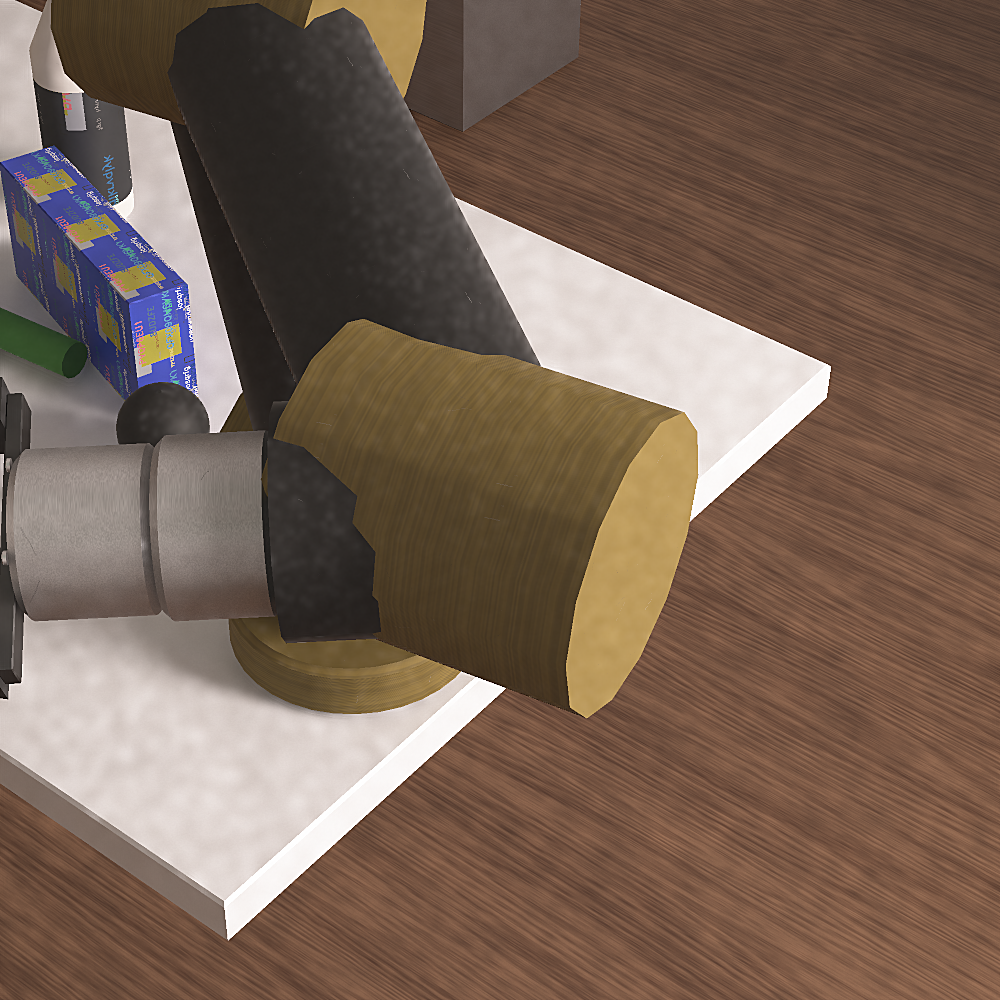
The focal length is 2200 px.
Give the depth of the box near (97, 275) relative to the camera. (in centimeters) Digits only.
136

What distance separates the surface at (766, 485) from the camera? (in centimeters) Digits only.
253

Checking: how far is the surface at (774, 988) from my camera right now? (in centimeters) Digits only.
199

